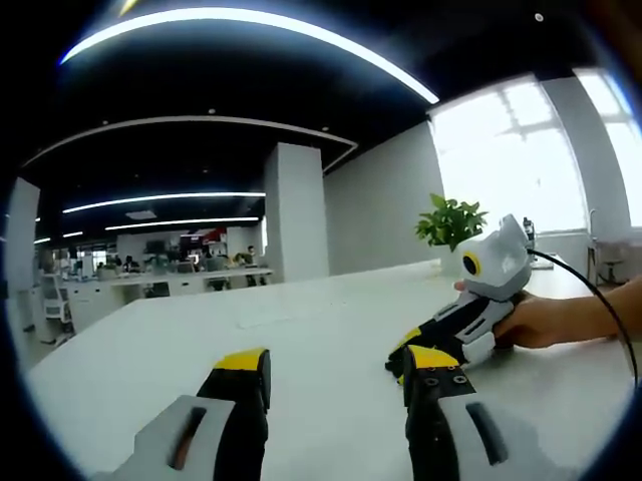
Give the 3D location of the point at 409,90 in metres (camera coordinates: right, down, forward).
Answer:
(0.989, -2.035, 1.956)

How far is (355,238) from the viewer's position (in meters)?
3.67

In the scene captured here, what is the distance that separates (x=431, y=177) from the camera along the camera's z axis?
2331mm

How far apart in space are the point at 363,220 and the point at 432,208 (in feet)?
4.34

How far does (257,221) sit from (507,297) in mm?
5583

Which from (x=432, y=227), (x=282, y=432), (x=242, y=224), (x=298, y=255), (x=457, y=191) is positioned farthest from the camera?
(x=242, y=224)

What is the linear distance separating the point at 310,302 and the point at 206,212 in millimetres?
5417

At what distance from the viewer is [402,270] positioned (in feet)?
3.65

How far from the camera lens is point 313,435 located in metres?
0.10

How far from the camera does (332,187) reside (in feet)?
13.90

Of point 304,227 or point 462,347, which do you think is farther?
point 304,227

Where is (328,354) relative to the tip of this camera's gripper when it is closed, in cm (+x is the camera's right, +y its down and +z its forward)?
(0.0, 7.5, 11.8)

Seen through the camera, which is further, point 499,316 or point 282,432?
point 499,316

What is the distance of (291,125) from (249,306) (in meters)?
2.91

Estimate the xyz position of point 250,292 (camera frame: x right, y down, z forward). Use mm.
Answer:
(-304, 149, 753)

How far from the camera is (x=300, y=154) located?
9.981 feet

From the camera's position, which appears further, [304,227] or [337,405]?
[304,227]

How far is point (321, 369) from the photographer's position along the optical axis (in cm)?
20.4

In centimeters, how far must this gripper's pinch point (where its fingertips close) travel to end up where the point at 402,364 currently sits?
11.8

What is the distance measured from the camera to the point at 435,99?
1.71 m

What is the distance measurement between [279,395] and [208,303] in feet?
1.72

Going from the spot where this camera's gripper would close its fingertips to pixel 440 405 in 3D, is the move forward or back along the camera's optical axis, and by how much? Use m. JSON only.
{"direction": "back", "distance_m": 0.073}

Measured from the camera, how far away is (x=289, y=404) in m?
0.14

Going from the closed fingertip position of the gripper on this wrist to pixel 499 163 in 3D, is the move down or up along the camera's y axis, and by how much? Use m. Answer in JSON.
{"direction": "up", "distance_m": 0.992}

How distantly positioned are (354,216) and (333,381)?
11.803 ft

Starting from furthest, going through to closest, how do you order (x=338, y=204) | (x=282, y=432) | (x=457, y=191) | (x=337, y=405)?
(x=338, y=204), (x=457, y=191), (x=337, y=405), (x=282, y=432)

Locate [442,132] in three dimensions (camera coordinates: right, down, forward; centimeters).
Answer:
(141.7, -152.0, 210.7)
